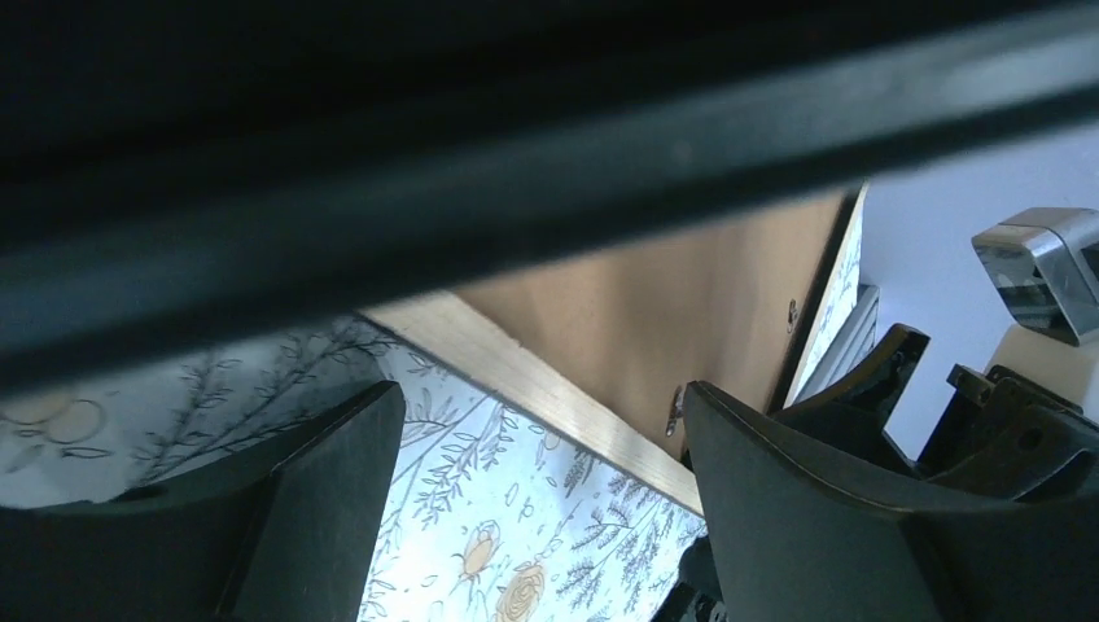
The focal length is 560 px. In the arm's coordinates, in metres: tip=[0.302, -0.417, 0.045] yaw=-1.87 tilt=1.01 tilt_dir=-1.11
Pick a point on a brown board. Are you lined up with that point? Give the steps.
Brown board: at (653, 314)
Where the gripper would land if lowered straight down: (478, 366)
Offset right in the picture ~ 0.096 m
Offset up in the picture ~ -0.001 m
Picture right, in the arm's axes = (cos(yaw), sin(yaw)) = (cos(-1.87), sin(-1.87)) = (-0.295, -0.956)
Picture up, in the arm's axes = (-sin(yaw), cos(yaw)) = (0.956, -0.295)
Move = offset right * picture right + offset up * picture up = 0.096 * (-0.295, -0.956) + (-0.001) * (0.956, -0.295) = (-0.029, -0.091) m
Goal = tip + move = (0.302, -0.417) + (-0.029, -0.091) = (0.273, -0.508) m
Length of the move = sqrt((-0.029)**2 + (-0.091)**2) = 0.096 m
Lined up (within 0.02 m)? 0.096 >= 0.02, so no
